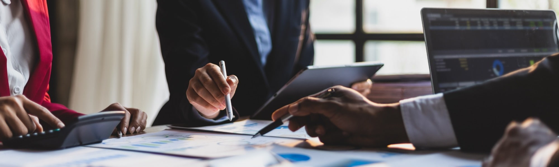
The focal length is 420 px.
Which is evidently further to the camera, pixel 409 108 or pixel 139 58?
pixel 139 58

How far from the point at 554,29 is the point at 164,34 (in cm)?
123

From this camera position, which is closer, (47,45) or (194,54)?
(47,45)

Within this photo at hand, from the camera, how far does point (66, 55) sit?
2.54 meters

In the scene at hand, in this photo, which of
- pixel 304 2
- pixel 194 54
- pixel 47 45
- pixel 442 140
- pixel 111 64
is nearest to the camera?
pixel 442 140

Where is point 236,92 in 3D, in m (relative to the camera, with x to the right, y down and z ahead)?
(-0.17, 0.03, 1.64)

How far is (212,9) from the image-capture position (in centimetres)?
154

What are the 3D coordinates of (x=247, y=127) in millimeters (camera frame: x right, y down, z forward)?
(-79, 108, 1035)

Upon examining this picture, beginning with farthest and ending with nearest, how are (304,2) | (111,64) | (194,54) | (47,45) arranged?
(111,64), (304,2), (194,54), (47,45)

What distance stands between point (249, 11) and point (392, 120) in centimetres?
114

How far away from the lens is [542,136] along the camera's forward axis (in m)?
0.44

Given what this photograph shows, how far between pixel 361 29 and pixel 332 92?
6.34ft

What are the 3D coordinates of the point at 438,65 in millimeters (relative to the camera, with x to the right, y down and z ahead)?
(388, -43, 1030)

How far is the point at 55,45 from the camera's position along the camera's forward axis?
2.52m

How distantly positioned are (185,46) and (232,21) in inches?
10.1

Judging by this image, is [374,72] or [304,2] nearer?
[374,72]

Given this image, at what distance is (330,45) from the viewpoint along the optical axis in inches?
109

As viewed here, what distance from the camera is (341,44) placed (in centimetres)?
270

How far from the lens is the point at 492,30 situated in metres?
1.11

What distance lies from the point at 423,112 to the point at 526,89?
158 mm

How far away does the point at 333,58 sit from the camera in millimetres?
2787

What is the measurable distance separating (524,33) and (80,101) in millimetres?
2299

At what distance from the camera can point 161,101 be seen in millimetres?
2744
